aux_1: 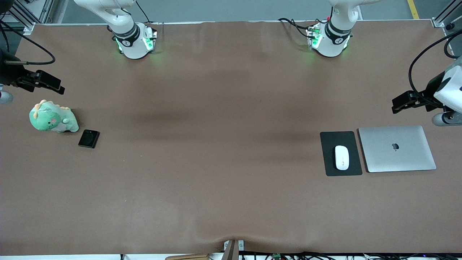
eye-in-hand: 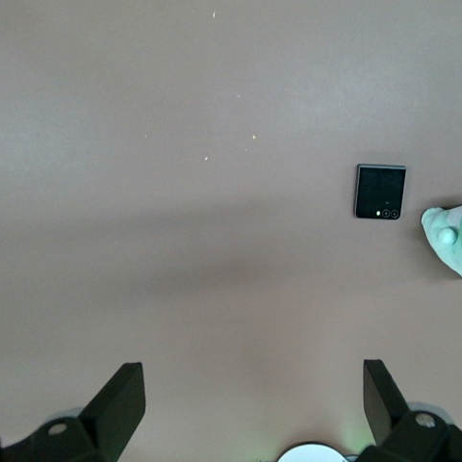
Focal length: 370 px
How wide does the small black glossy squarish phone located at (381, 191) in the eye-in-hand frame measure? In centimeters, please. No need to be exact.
approx. 7 cm
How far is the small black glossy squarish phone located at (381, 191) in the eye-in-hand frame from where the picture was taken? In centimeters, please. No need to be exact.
approx. 57 cm
